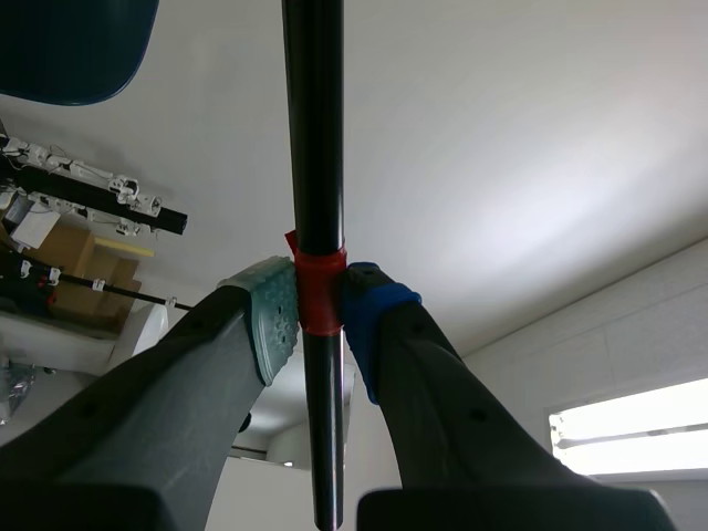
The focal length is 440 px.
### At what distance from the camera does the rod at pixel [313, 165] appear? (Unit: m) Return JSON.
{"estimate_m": 0.10}

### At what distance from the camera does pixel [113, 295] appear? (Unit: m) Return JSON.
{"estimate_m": 2.20}

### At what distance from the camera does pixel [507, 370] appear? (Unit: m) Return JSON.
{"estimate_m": 2.60}

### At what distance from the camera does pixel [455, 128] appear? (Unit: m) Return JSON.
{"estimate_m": 1.40}

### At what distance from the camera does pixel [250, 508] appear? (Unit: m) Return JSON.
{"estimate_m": 2.34}

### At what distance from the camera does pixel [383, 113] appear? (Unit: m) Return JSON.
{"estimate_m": 1.38}

